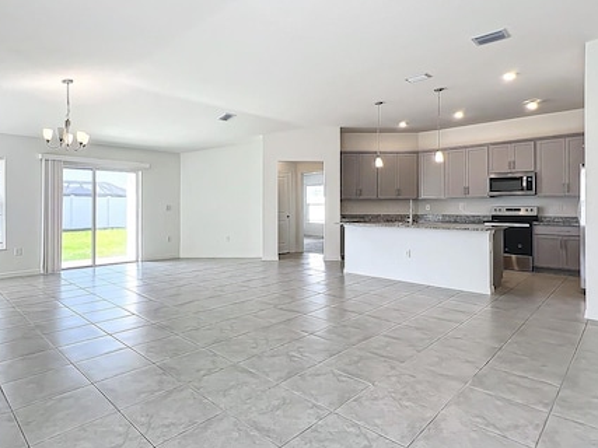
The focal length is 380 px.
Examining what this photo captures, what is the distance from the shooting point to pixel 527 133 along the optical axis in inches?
281

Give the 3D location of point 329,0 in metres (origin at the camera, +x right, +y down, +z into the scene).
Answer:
(0.21, -1.64, 2.76)

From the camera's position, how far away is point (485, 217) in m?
7.68

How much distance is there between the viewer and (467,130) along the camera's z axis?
7.84 metres

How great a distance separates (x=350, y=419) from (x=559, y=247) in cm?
616

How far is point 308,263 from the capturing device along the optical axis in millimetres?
7958

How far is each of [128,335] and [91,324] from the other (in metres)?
0.64

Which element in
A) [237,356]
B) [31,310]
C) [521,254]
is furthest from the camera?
[521,254]

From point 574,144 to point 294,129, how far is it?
4795 millimetres

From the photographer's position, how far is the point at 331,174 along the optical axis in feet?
25.5

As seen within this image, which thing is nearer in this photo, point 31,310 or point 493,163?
point 31,310

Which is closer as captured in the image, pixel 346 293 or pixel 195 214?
pixel 346 293

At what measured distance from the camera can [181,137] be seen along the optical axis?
7.56 m

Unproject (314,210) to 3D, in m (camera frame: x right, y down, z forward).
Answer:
(0.45, -0.47, 12.82)

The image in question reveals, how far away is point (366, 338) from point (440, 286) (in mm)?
2655

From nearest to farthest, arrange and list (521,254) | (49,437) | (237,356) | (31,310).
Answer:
(49,437) → (237,356) → (31,310) → (521,254)

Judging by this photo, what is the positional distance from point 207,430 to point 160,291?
3.68m

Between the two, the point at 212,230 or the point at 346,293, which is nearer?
the point at 346,293

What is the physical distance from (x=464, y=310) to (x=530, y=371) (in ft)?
5.38

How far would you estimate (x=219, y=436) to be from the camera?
202 cm

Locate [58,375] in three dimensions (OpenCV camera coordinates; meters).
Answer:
(-1.75, 1.09, 2.67)

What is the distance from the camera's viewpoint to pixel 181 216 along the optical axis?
9.45 m

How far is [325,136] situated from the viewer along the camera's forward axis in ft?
25.5
